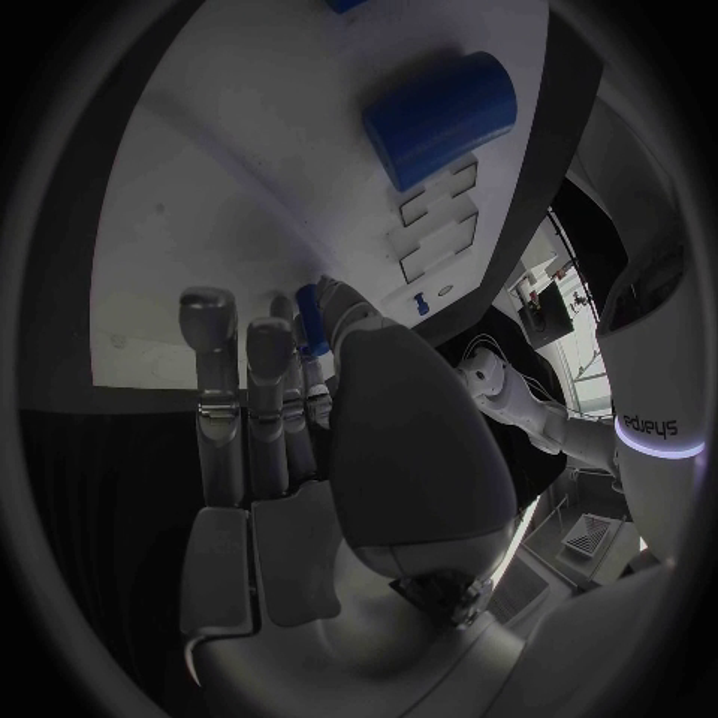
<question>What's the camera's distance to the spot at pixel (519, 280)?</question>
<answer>125.9 cm</answer>
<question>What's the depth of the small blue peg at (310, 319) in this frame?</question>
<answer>12.6 cm</answer>
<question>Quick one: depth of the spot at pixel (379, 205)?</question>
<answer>11.2 cm</answer>
